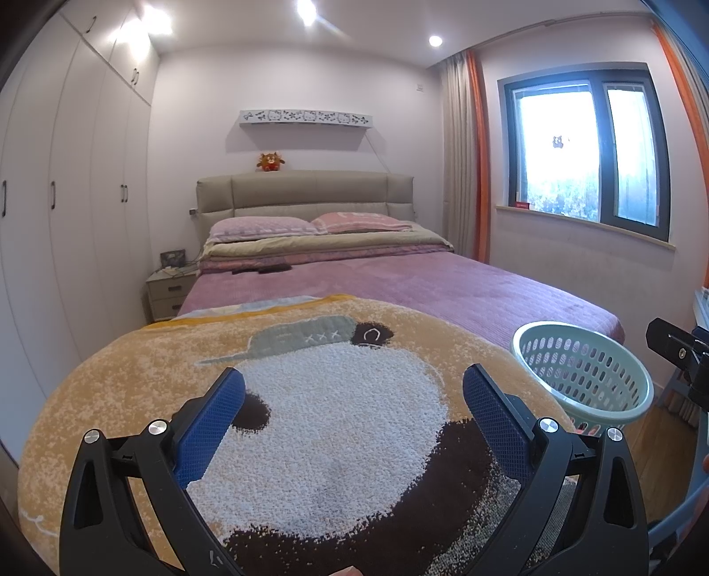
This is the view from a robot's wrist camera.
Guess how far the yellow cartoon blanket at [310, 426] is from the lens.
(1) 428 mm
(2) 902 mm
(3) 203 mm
3

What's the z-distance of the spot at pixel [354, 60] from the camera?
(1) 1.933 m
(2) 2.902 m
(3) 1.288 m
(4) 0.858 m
1

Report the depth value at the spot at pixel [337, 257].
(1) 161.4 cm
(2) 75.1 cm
1

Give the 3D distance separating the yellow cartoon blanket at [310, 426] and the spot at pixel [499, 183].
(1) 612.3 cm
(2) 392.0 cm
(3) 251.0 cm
3

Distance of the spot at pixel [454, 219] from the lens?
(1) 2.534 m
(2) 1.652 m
1

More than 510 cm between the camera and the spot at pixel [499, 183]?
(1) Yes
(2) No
2

